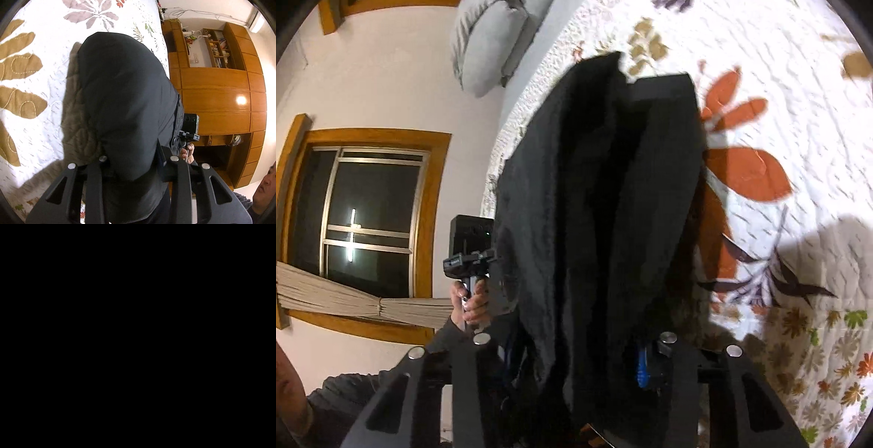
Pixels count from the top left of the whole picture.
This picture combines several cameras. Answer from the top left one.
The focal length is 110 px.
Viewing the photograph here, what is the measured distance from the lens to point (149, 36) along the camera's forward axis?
32.0 centimetres

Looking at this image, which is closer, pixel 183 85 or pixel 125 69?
pixel 125 69

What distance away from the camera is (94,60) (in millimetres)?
94

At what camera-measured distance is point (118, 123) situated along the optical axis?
0.089 meters

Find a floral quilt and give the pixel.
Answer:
(43, 120)

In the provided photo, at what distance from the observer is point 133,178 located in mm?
87

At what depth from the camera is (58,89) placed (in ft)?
0.295

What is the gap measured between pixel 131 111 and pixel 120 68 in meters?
0.041

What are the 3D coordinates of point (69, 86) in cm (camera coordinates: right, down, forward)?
(-8.2, -3.3, 10.3)

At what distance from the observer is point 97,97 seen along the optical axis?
0.316 ft

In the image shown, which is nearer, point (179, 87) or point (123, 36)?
point (123, 36)

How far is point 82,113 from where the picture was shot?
120 mm

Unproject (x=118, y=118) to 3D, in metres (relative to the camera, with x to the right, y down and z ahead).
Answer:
(-0.017, 0.004, 0.089)

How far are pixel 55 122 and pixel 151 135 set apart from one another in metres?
0.100

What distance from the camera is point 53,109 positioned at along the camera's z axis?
0.276 ft

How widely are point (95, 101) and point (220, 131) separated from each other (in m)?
1.883

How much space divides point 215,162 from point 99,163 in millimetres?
2545
